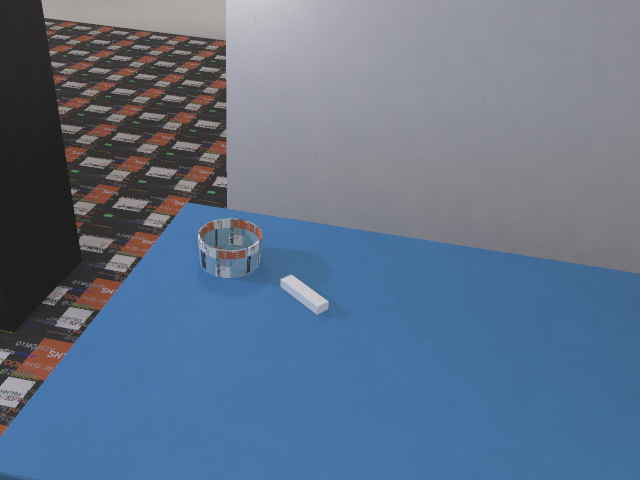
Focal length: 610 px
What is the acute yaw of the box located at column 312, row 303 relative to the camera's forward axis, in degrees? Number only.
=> 45
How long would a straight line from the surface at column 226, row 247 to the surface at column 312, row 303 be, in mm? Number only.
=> 212
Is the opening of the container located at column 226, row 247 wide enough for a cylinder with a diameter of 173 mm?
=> Nope.
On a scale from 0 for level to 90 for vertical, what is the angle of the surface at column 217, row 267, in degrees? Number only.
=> 87
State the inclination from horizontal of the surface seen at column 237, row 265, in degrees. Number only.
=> 87
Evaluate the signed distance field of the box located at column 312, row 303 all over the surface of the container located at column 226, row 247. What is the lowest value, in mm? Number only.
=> 57
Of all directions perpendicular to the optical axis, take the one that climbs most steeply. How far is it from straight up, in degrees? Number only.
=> 32
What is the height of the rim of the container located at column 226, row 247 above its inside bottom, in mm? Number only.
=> 49
